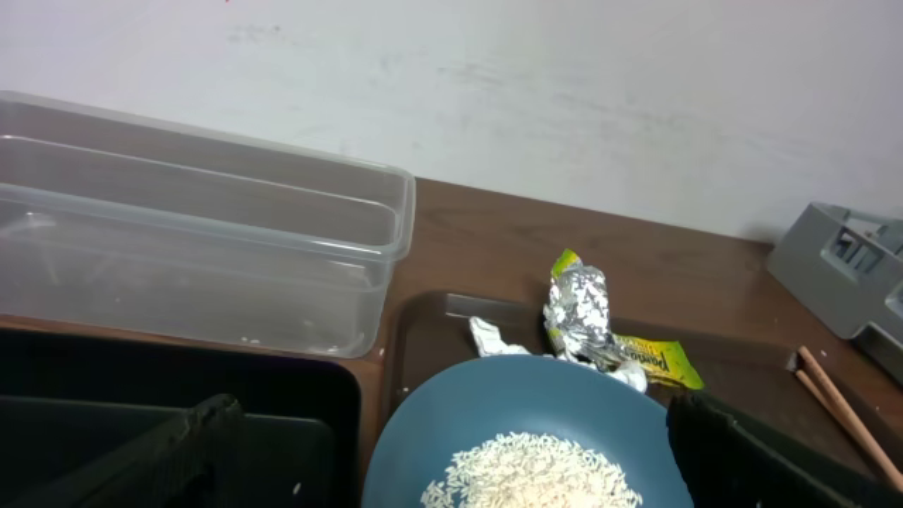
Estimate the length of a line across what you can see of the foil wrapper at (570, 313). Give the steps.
True size ≈ 5.3 cm
Opposite edges: (547, 321), (609, 302)
Size in the image = √((609 − 547)² + (321 − 302)²) = 65 px
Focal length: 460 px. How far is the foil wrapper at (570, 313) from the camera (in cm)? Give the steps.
Distance from the camera = focal length × true size / size in the image = 460 × 5.3 / 65 = 37.5 cm
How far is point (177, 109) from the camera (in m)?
0.549
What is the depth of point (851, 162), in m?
0.646
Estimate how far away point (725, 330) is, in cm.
47.0
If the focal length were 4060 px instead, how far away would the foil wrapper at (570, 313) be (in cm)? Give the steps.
Distance from the camera = focal length × true size / size in the image = 4060 × 5.3 / 65 = 331.0 cm
